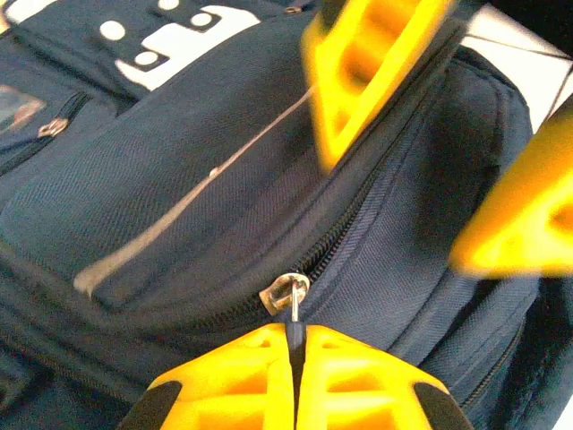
Prompt: How far is pixel 341,86 from me, looking through this camera? Roughly is fine.
Response: 9 cm

Prompt: Give me the depth of pixel 42,21. Roughly is fine.
Response: 27 cm

Prompt: Can you tell how far pixel 28,132 is from the camera? Roughly is fine.
Response: 23 cm

Prompt: How far is pixel 521,211 from where the picture was taken? Roughly is fine.
Response: 9 cm

Prompt: From the camera, how far is pixel 564,161? Roughly is fine.
Response: 9 cm

Prompt: Depth estimate for pixel 497,167, please. Roughly is fine.
Response: 16 cm

Prompt: dist pixel 484,178 to pixel 564,161? Roughly is fine.
Response: 8 cm

Prompt: Looking at this photo, what's the depth of pixel 484,178? Roughly is fine.
Response: 16 cm

